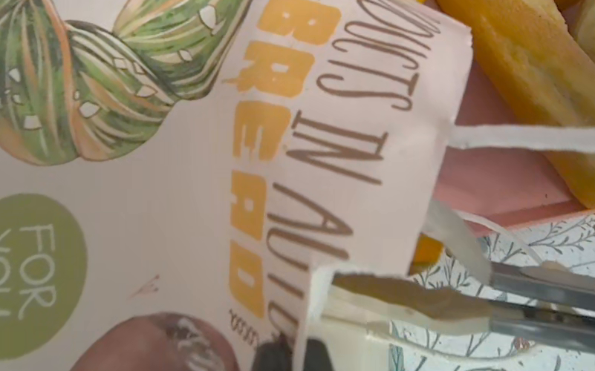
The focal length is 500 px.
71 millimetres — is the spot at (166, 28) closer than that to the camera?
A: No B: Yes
A

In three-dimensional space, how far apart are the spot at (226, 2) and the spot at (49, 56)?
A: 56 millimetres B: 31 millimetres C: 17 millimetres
A

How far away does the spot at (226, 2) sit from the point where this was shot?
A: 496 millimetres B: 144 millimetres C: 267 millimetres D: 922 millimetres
B

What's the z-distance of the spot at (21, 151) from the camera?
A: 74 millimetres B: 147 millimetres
B

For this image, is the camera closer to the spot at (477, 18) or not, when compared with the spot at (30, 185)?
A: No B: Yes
A

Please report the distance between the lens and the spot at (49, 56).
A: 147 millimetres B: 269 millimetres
A

